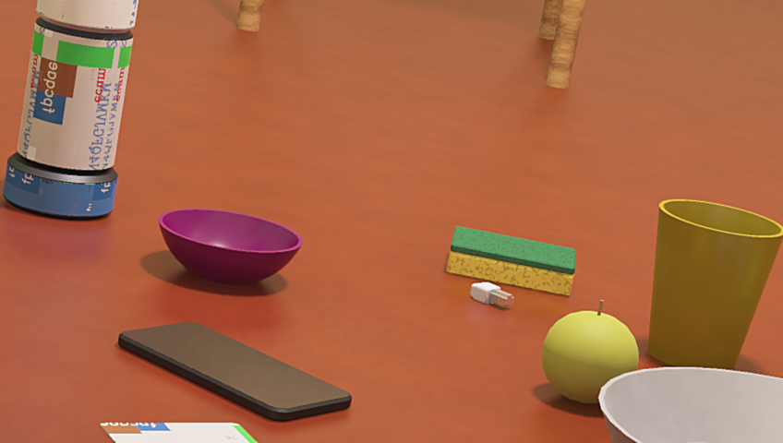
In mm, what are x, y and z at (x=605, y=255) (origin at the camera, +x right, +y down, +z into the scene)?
(181, 29, 1841)

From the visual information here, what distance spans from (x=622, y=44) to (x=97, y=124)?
1541 mm

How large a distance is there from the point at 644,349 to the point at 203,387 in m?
0.395

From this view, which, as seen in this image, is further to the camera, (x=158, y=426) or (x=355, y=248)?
(x=355, y=248)

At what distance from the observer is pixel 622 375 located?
135.5 centimetres

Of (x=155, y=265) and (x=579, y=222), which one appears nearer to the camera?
(x=155, y=265)

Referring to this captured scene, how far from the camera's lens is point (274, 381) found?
1337 millimetres

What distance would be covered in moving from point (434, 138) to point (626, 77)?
0.663 metres

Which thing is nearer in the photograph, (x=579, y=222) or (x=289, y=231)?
(x=289, y=231)

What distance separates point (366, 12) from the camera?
2.923 metres

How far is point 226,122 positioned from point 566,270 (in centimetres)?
51.8

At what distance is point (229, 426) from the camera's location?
1.267 meters

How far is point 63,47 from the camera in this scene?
63.40 inches

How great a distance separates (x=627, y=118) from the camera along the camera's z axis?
8.189 ft

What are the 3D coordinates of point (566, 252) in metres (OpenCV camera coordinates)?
(0.139, 0.025, 1.723)

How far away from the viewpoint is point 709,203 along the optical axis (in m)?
1.599

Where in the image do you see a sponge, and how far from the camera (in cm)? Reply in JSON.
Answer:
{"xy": [511, 261], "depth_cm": 168.2}

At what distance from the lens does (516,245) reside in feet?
5.624
